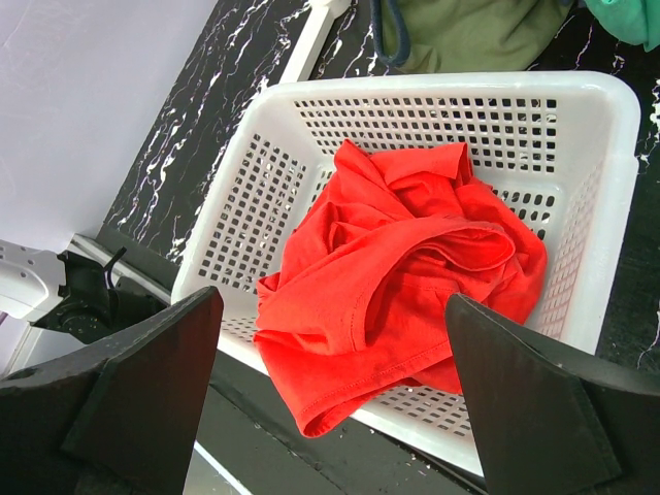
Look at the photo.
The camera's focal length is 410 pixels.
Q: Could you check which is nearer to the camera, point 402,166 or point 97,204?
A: point 402,166
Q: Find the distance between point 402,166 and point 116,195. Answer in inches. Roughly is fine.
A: around 24 inches
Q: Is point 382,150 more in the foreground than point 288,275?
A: no
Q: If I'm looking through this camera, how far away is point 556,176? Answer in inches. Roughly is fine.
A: around 13 inches
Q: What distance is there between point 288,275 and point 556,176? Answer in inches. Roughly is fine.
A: around 9 inches
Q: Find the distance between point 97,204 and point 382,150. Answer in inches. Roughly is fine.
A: around 24 inches
